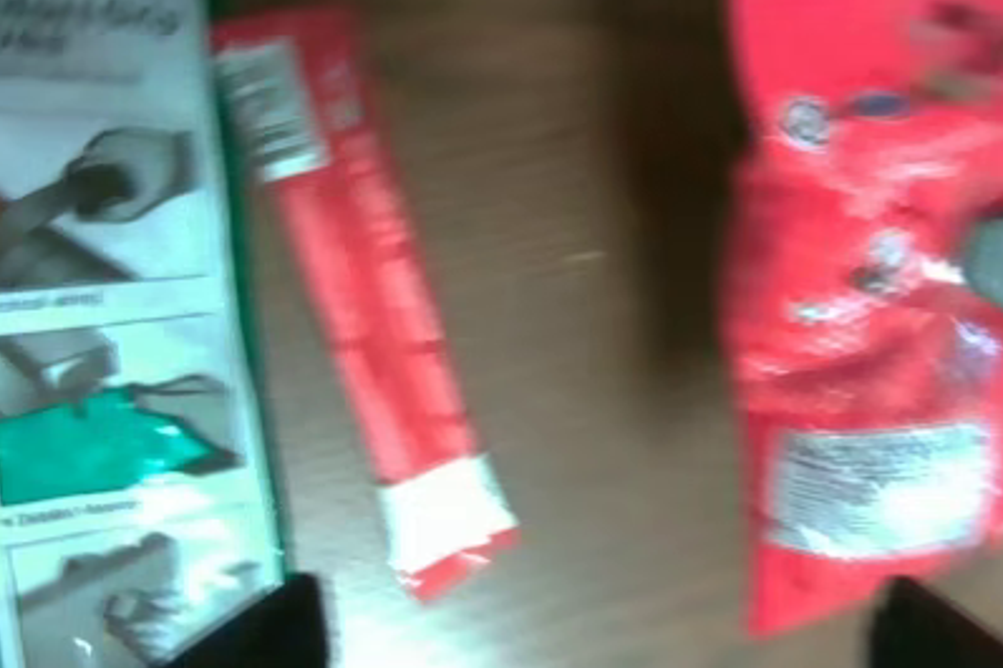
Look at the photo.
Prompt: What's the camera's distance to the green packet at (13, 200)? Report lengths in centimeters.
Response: 17 cm

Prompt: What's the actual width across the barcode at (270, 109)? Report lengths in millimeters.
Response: 18 mm

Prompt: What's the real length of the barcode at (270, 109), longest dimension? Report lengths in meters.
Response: 0.03 m

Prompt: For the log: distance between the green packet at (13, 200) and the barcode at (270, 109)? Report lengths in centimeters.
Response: 6 cm

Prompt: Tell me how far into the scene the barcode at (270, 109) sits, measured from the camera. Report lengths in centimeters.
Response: 20 cm

